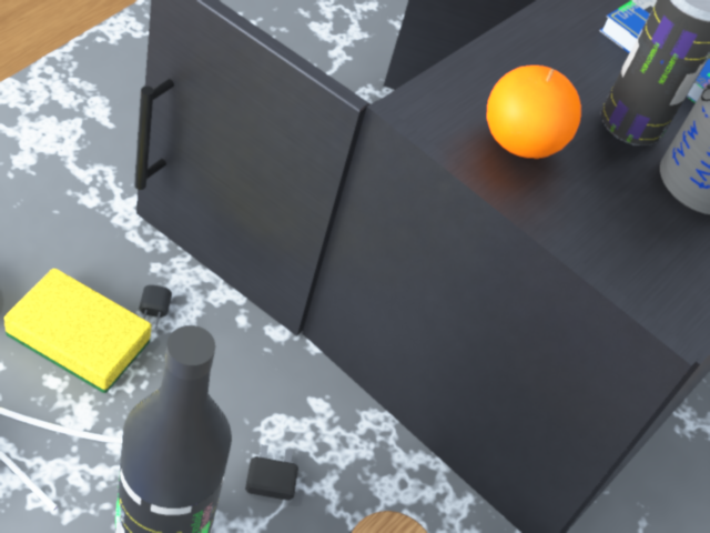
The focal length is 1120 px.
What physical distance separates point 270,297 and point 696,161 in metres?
0.428

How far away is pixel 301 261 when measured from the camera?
100.2cm

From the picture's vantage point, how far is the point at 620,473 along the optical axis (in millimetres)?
1060

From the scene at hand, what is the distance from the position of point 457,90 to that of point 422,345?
0.222 metres

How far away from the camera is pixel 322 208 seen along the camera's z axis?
0.940 m

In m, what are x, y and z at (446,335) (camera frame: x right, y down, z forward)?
(0.076, 0.058, 0.927)

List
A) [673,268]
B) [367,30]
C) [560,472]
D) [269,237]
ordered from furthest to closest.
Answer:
[367,30] > [269,237] > [560,472] > [673,268]

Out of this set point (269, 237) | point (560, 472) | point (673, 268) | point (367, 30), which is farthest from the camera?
point (367, 30)

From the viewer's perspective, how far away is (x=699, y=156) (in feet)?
2.667

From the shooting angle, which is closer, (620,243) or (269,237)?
(620,243)

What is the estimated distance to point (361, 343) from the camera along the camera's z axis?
3.352ft

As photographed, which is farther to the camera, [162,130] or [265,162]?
[162,130]

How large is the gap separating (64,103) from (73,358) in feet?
1.132

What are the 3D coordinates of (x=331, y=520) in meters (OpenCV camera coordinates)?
(-0.021, 0.220, 0.971)

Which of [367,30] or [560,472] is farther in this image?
[367,30]

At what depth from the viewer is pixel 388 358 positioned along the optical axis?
3.290 feet

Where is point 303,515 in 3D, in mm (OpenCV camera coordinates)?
(-45, 216, 968)

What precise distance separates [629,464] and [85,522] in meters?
0.506

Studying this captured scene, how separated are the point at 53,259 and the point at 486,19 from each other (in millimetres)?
527

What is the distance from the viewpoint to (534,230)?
804 mm

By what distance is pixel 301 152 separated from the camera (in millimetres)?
915

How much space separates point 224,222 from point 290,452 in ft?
0.726

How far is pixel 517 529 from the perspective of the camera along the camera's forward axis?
1.001m
